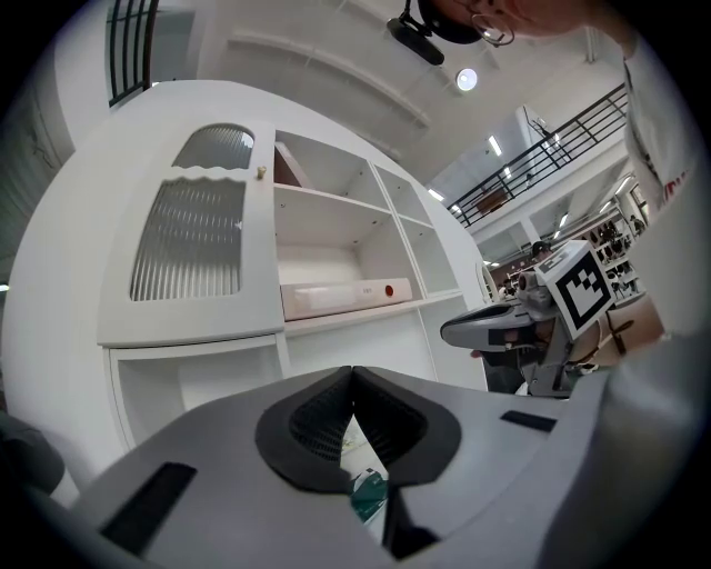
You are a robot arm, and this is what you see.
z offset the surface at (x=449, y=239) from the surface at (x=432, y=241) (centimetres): 73
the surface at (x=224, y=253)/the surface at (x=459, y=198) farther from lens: surface at (x=459, y=198)
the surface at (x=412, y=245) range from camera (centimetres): 76
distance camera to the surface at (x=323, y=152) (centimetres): 52
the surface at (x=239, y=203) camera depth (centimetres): 25
